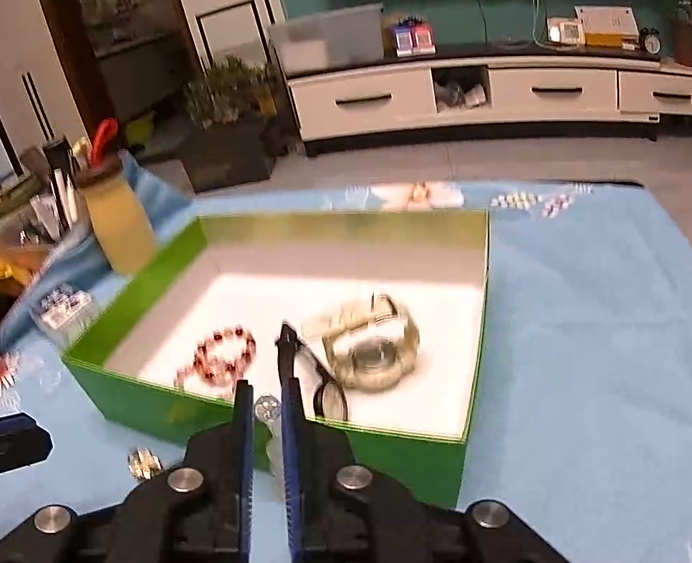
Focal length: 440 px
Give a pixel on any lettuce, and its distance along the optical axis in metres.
no lettuce in this image
Find any box. Give the pixel, then the depth in metres.
(390, 445), 0.19 meters
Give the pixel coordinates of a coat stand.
not in the image
